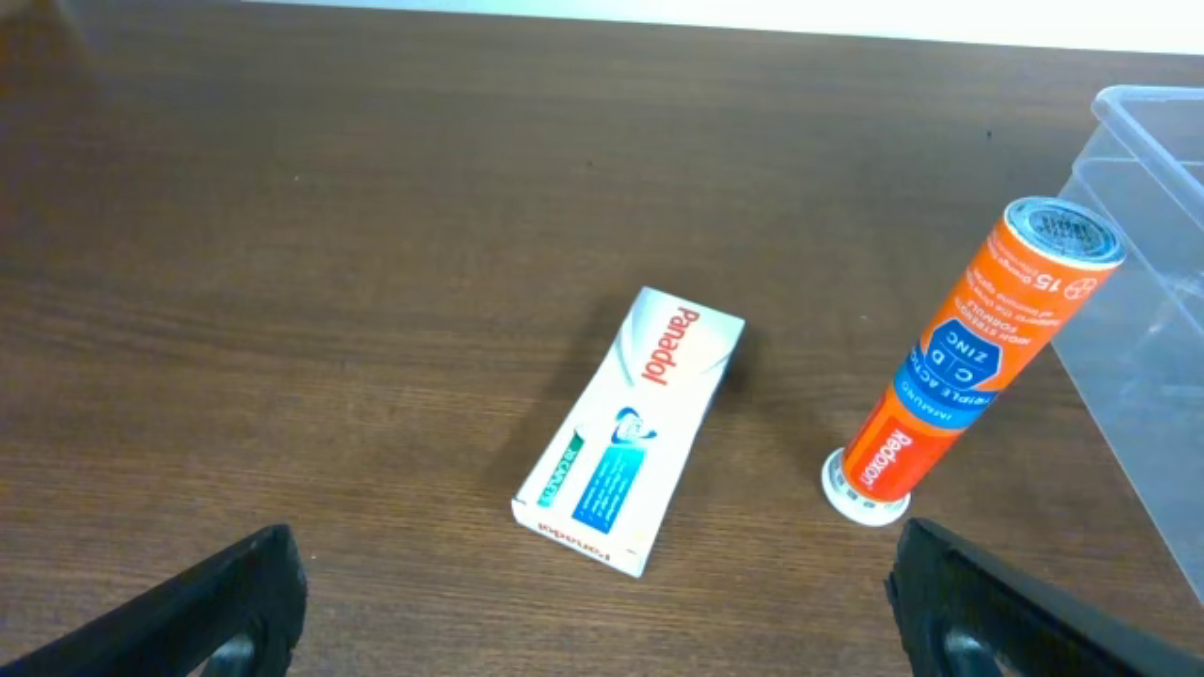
(1) Estimate the camera's range to the container at column 1131, row 345. Use centimetres.
Solution: About 26.0 cm
(2) Let me know the depth of the white-and-blue Panadol box. Use centimetres.
Solution: About 21.4 cm
(3) Quick check: width of the white-and-blue Panadol box in centimetres?
Solution: About 4.6 cm
